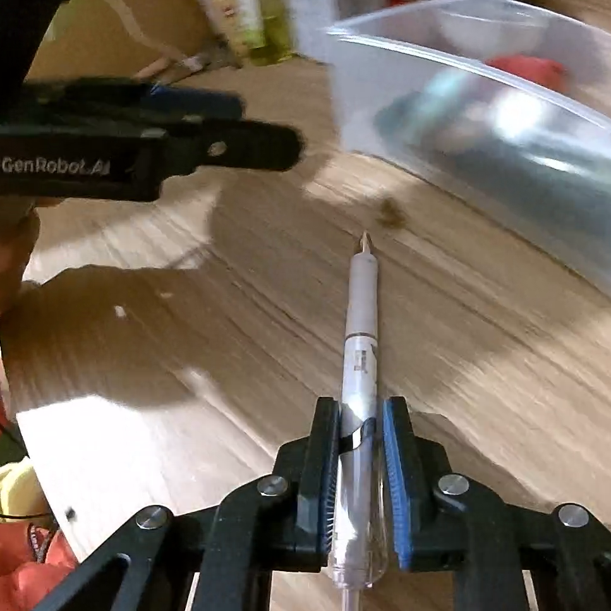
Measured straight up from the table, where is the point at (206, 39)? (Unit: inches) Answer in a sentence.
It's 0.8 in up.
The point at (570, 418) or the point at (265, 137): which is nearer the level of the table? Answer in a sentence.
The point at (570, 418) is lower.
